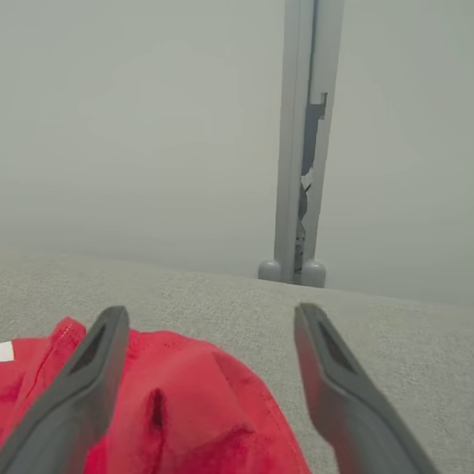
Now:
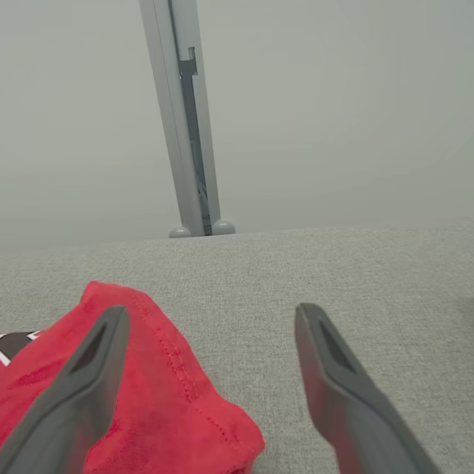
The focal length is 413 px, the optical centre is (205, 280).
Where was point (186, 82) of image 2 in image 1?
[310, 124]
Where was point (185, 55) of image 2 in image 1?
[316, 99]
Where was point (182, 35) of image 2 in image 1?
[317, 79]
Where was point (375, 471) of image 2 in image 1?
on the gripper
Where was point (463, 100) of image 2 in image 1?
out of view
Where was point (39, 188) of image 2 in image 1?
[146, 199]
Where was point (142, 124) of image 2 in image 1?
[257, 158]
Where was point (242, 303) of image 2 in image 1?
hidden
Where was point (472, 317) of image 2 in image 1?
out of view
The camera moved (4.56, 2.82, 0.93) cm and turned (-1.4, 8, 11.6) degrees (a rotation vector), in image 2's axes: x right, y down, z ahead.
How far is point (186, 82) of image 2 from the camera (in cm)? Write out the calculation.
Same point in image 1: (310, 124)
Lens distortion: small
With the camera's turn undone = (310, 124) rotated by (1.4, -8, -11.6) degrees = (218, 104)
Parallax in x = 218 − 186 = 32 px
Pixels from centre = 218 − 205 = 13 px
Depth = (focal length × move right − pixels from centre × move ahead) ÷ parallax = (413 × 4.56 − 13 × 0.93) ÷ 32 = (1883.28 − 12.09) ÷ 32 = 1871.19 ÷ 32 = 58.5 cm
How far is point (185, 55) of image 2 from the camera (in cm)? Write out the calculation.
Same point in image 1: (316, 99)
Lens distortion: small
With the camera's turn undone = (316, 99) rotated by (1.4, -8, -11.6) degrees = (218, 78)
Parallax in x = 218 − 185 = 33 px
Pixels from centre = 218 − 205 = 13 px
Depth = (focal length × move right − pixels from centre × move ahead) ÷ parallax = (413 × 4.56 − 13 × 0.93) ÷ 33 = (1883.28 − 12.09) ÷ 33 = 1871.19 ÷ 33 = 56.7 cm
